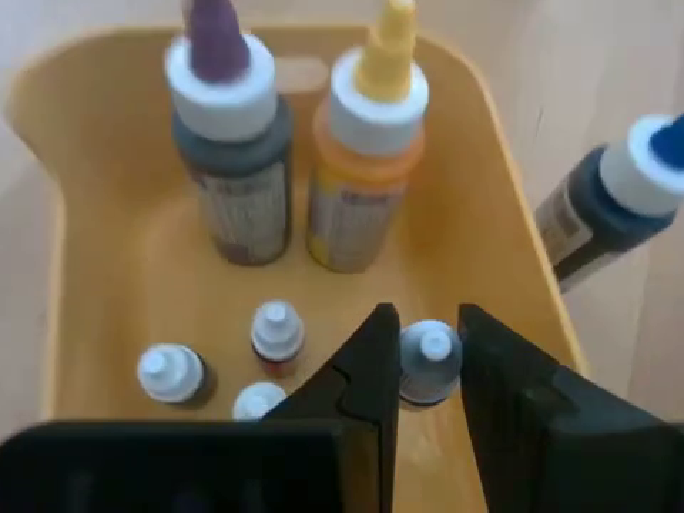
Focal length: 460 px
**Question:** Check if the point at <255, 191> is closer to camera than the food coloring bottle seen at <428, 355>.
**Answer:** No

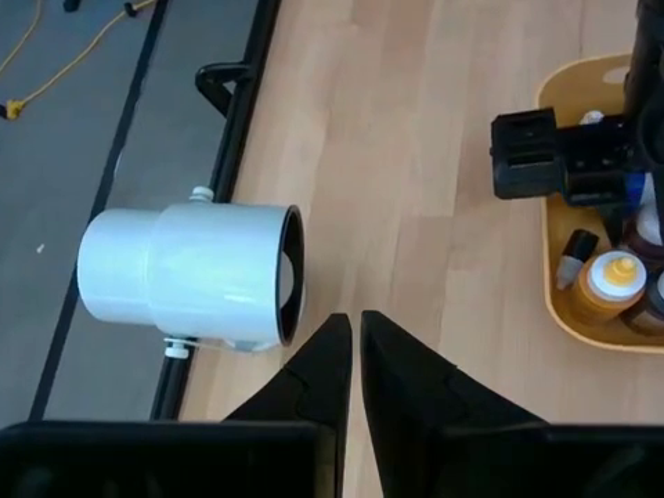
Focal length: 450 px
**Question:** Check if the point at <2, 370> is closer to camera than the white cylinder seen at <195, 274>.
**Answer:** No

